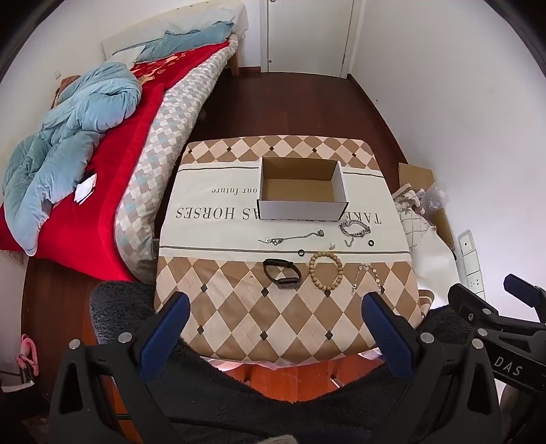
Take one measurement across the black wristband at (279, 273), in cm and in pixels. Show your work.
Physical span ≈ 6.9 cm
Opposite edges: (264, 273), (301, 273)
Span in the image = 301 - 264 = 37 px
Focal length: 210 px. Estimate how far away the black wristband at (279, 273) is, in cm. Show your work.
Depth = focal length * physical span / span in the image = 210 * 6.9 / 37 = 39.2 cm
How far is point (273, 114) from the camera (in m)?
1.35
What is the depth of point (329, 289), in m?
0.38
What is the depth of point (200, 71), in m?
0.82
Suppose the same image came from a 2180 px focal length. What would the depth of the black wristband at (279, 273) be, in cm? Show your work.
Depth = focal length * physical span / span in the image = 2180 * 6.9 / 37 = 406.5 cm
